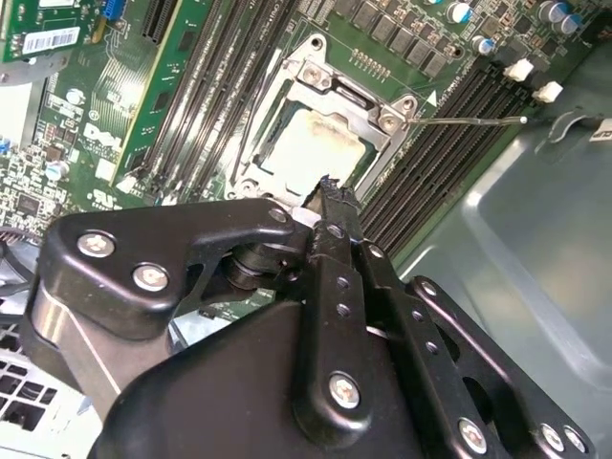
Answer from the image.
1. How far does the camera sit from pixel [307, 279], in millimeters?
~96 mm.
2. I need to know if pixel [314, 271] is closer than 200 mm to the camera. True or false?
True.
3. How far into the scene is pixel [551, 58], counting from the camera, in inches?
~7.3 in.
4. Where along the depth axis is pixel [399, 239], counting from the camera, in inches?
~9.4 in.
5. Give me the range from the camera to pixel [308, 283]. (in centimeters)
~9.3 cm.
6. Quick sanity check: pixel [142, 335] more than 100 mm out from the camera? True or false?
False.
